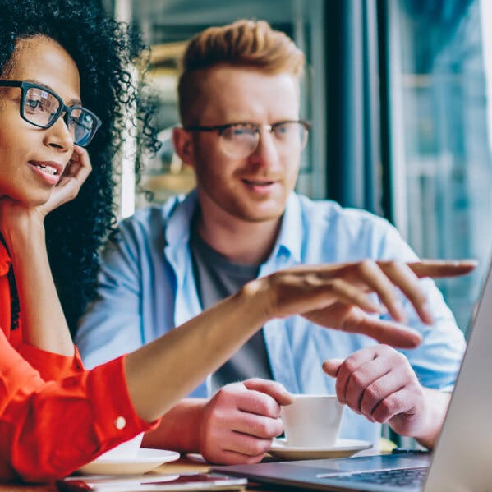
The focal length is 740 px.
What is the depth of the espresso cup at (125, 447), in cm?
84.1
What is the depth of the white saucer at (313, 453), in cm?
98.8
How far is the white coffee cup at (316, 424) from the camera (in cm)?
100.2
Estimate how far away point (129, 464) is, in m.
0.82
